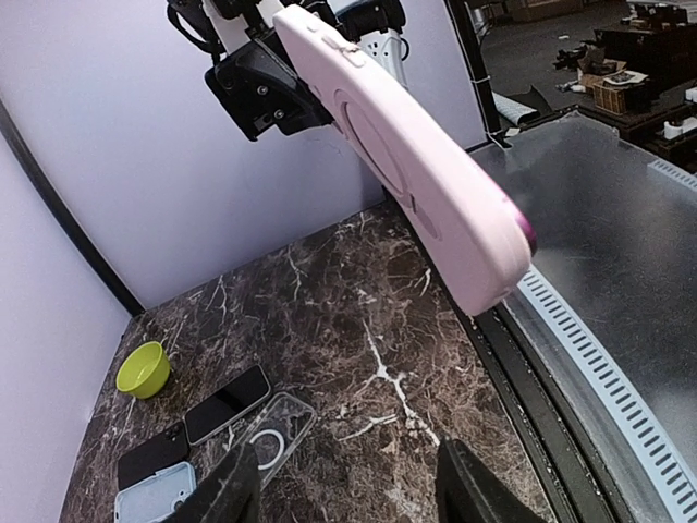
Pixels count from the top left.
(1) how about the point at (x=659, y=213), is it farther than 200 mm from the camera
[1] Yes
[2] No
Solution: 1
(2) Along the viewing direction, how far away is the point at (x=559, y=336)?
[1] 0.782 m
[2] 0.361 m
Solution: 2
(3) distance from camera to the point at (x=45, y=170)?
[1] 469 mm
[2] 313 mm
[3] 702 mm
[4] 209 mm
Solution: 3
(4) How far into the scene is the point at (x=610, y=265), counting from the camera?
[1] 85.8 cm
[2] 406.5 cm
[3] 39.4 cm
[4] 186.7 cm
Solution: 3
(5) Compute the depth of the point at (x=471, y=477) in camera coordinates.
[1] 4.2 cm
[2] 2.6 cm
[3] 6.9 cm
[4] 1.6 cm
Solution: 3
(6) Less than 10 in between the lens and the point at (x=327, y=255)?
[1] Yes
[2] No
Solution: 2
